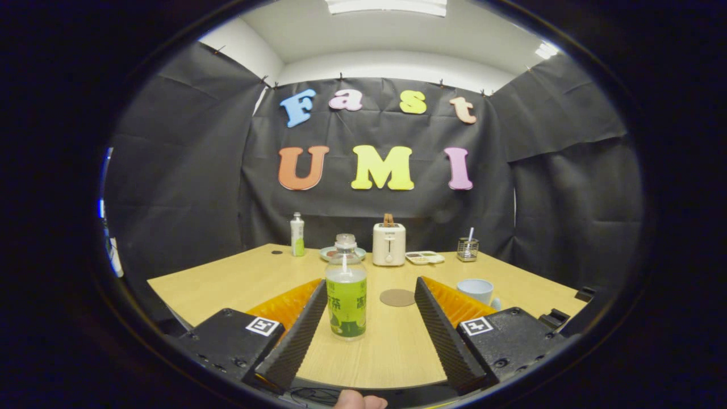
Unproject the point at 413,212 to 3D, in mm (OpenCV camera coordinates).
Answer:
(235, 27, 953)

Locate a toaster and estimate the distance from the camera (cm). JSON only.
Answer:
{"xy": [388, 243], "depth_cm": 66.6}

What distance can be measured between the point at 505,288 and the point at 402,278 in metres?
0.340

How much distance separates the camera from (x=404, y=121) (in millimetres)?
1014

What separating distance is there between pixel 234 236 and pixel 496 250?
1.612 metres

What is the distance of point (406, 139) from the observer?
3.307 ft

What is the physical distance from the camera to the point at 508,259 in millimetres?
925

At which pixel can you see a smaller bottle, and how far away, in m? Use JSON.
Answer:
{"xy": [297, 234], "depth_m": 0.720}

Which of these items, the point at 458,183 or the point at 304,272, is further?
the point at 458,183

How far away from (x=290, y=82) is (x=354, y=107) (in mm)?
767

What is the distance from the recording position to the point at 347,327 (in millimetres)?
218

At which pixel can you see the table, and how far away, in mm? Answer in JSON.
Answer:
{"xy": [227, 278], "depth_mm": 363}

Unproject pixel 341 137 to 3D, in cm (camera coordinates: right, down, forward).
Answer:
(-16.3, -48.8, 101.1)

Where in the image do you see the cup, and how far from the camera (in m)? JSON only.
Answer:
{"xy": [476, 290], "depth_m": 0.255}

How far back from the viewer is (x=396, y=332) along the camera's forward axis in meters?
0.248

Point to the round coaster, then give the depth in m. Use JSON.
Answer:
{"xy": [397, 297], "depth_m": 0.398}

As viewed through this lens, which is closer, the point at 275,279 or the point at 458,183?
the point at 275,279

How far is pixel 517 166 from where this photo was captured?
2.948 ft

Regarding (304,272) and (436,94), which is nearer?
(304,272)

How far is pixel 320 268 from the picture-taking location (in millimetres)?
601

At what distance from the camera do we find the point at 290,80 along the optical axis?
1.081 meters

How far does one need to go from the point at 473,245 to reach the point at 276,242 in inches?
40.12
